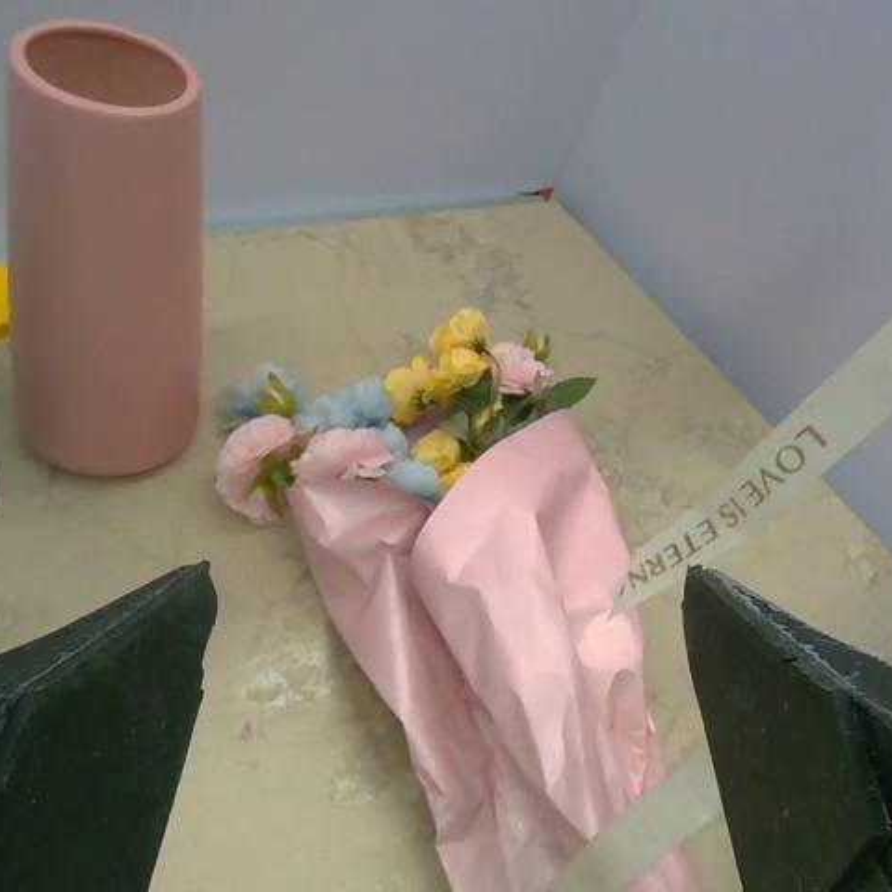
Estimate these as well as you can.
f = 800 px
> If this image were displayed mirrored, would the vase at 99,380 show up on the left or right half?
right
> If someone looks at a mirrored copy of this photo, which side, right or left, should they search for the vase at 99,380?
right
